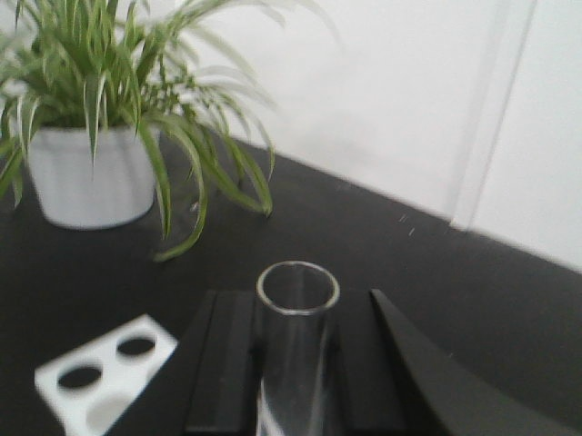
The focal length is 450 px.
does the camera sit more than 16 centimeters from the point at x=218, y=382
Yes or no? No.
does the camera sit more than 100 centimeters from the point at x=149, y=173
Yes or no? No.
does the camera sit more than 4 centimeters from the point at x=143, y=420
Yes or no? Yes.
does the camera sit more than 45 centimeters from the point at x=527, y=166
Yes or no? Yes.
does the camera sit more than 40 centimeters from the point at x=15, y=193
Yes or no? Yes.
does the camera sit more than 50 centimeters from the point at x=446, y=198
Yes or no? Yes.
